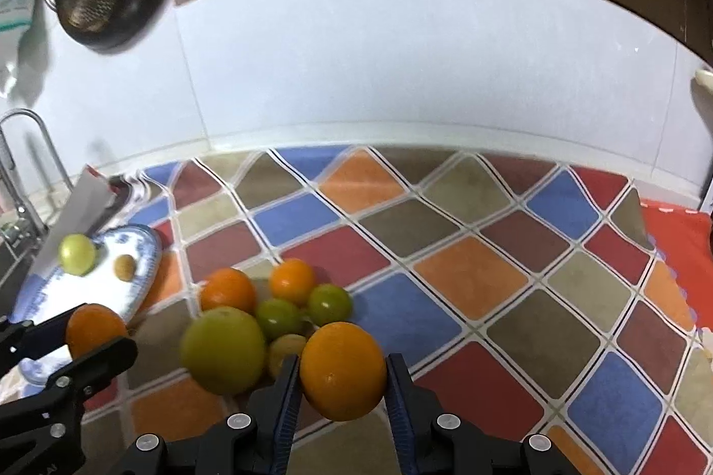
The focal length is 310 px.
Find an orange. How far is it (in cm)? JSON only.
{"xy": [342, 369], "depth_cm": 10.2}
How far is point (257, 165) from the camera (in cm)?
33.2
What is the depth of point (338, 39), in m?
0.245
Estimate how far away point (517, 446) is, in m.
0.066
